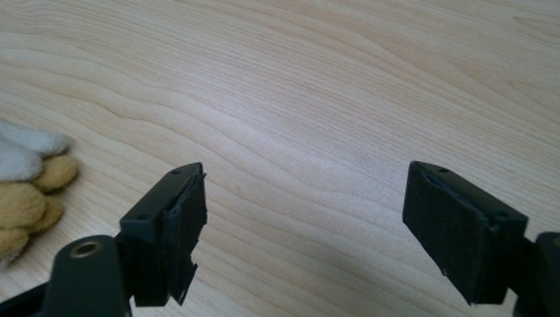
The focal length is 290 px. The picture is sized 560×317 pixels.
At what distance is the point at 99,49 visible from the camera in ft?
0.69

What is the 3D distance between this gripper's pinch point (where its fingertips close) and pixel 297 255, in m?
0.05

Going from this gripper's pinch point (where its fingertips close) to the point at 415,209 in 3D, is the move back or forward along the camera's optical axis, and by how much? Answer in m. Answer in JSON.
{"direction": "back", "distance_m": 0.019}

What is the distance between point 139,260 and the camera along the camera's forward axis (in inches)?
2.56

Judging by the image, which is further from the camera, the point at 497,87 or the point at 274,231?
the point at 497,87

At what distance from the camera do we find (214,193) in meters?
0.16

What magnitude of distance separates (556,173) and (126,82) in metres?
0.27

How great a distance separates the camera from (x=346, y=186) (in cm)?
15.7

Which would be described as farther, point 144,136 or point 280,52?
point 280,52

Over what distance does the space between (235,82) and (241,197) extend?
7.9 cm

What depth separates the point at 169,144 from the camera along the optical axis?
0.17m

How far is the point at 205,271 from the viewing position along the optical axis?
143 mm

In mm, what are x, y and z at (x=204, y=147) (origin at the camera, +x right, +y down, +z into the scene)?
(-45, -7, 172)

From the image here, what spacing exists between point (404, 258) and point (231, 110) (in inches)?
5.06

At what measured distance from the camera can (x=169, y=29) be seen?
21.4cm

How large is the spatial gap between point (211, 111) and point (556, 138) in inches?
7.95

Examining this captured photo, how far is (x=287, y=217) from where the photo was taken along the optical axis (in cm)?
15.2

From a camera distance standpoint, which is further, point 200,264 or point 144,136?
point 144,136

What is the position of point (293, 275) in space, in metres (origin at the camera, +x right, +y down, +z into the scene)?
(0.007, 0.057, 0.140)

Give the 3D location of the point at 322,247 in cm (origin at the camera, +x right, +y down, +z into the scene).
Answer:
(2.2, 4.5, 14.5)

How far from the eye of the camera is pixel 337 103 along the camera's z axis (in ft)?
0.59

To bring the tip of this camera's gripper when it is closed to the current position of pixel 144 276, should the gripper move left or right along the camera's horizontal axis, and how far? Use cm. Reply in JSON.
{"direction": "left", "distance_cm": 4.0}

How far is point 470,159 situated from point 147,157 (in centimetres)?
18.6

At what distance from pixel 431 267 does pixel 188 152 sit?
0.472ft

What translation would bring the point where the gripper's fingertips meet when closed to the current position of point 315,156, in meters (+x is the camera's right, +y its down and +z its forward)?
(0.012, -0.010, 0.053)
